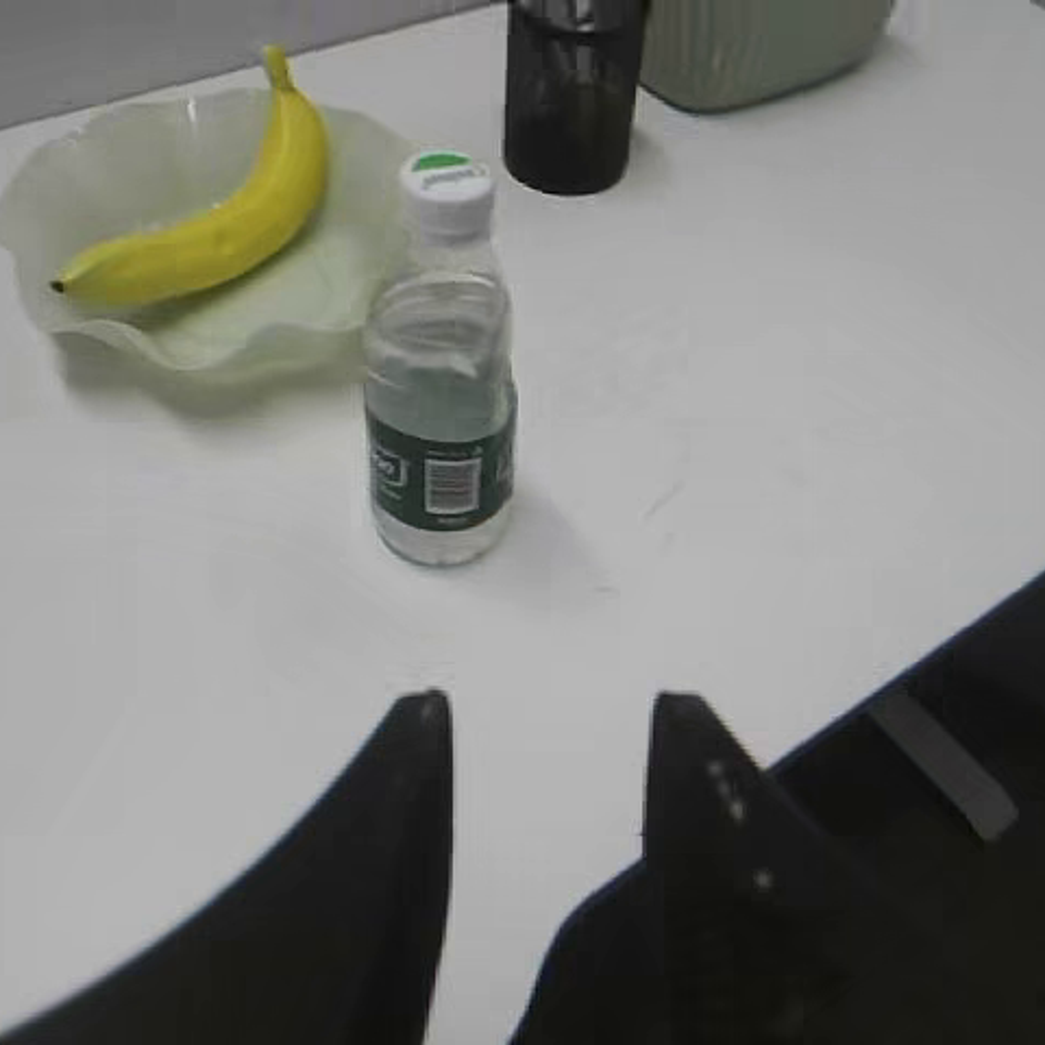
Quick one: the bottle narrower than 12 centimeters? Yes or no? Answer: yes
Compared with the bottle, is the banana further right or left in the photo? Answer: left
